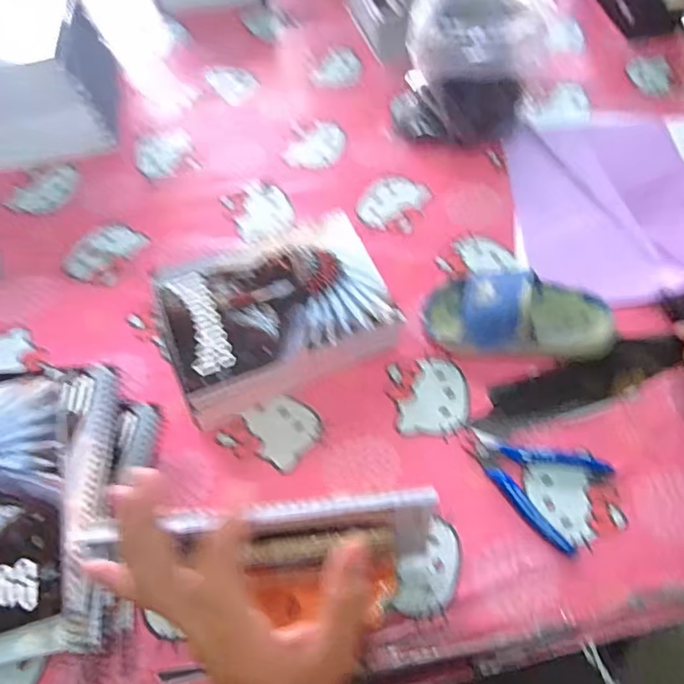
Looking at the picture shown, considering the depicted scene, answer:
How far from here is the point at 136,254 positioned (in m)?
0.645

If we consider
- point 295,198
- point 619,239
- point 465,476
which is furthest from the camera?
point 295,198

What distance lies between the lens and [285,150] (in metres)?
0.708

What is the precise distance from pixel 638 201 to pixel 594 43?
0.342 metres

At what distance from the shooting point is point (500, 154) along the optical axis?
685 mm

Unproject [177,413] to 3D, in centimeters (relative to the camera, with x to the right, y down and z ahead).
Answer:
(-14.7, 6.7, 51.3)

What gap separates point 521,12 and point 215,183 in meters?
0.381

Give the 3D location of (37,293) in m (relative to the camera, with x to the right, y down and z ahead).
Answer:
(-0.316, -0.046, 0.619)

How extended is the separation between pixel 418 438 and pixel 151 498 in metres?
0.291

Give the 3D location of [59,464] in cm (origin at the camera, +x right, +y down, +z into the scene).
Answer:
(-21.2, 9.5, 43.4)

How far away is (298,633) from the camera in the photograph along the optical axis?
0.797ft

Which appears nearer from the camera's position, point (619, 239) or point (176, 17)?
point (619, 239)

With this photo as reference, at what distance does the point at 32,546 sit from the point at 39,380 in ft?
0.456

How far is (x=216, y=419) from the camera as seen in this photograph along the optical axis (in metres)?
0.509

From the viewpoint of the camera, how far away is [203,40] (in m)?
0.870

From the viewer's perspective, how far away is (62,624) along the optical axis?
37.8 cm

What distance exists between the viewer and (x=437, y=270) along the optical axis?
58.7 centimetres

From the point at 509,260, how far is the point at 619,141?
0.794 feet

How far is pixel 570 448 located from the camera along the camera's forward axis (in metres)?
0.463

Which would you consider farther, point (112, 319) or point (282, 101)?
point (282, 101)

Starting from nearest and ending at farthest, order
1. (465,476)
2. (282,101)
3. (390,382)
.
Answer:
(465,476)
(390,382)
(282,101)

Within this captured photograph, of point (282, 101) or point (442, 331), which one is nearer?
point (442, 331)

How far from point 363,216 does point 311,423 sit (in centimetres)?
25.8
